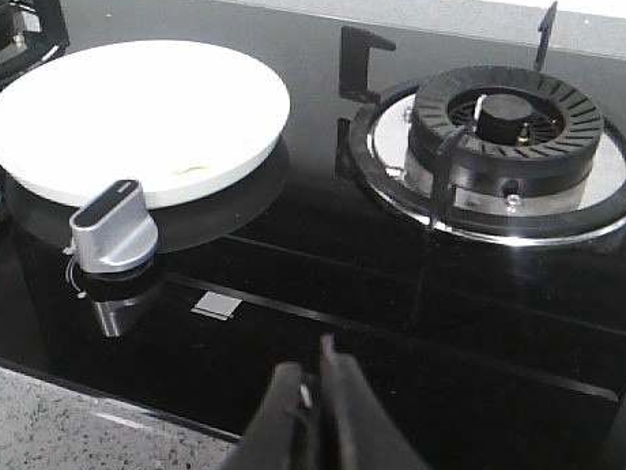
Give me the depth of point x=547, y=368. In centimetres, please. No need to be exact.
The depth is 29 centimetres.
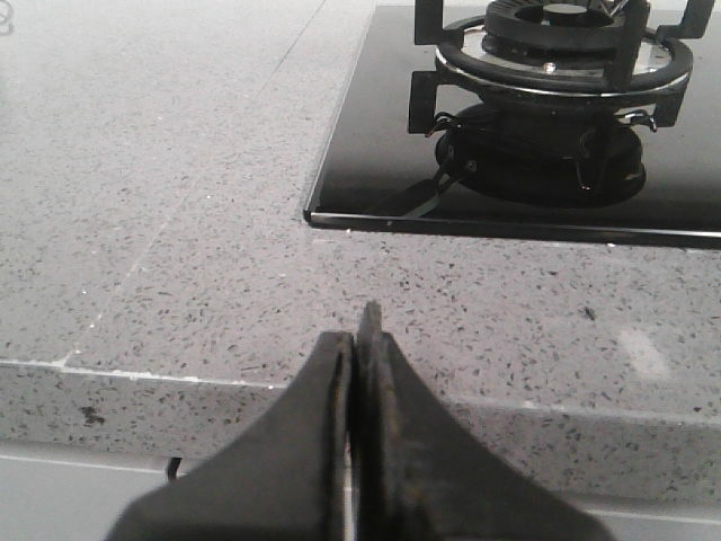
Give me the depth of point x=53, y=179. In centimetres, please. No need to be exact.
The depth is 27 centimetres.
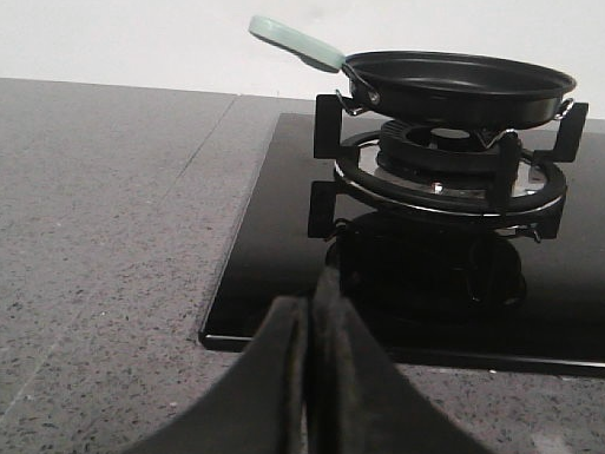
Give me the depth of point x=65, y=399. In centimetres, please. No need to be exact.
The depth is 22 centimetres.
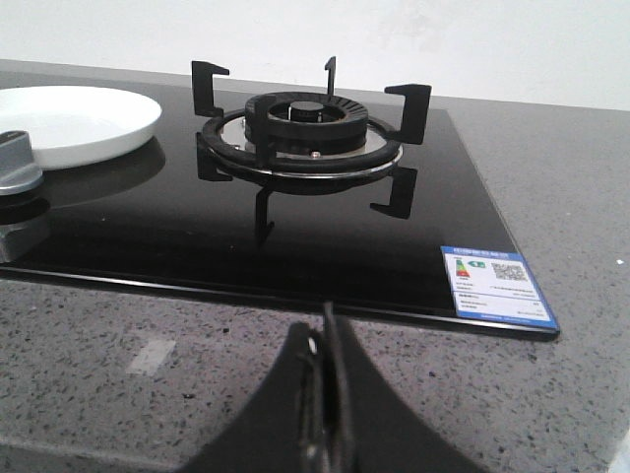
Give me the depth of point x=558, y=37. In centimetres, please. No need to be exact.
The depth is 63 centimetres.
